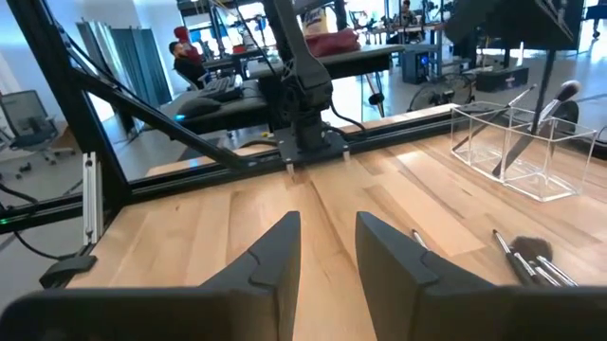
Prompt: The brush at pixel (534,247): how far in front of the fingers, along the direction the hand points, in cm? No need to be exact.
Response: 15 cm

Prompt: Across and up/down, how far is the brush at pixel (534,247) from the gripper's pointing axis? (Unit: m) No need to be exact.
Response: right: 0.21 m / down: 0.12 m

